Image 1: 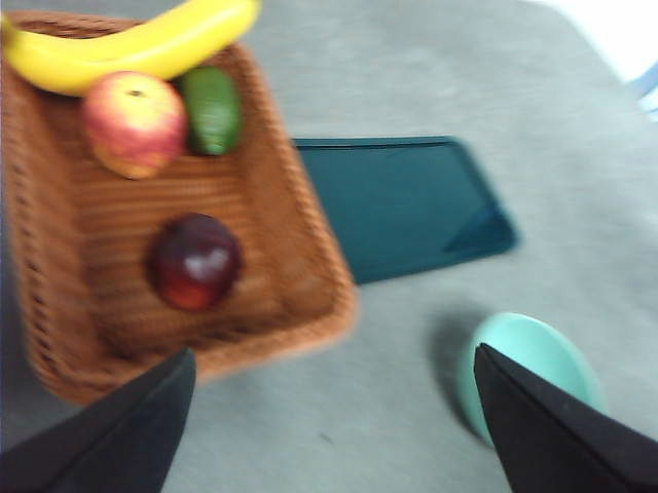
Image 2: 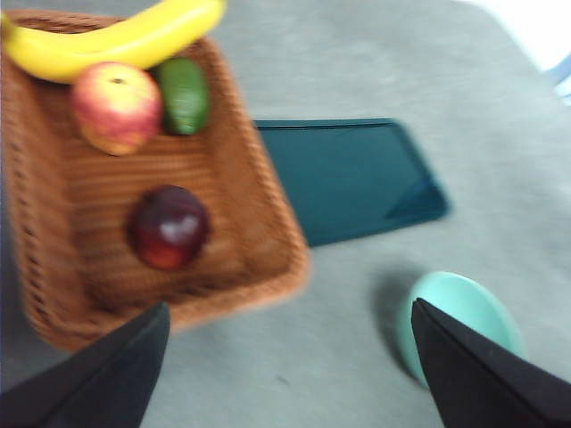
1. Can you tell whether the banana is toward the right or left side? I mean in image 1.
Left.
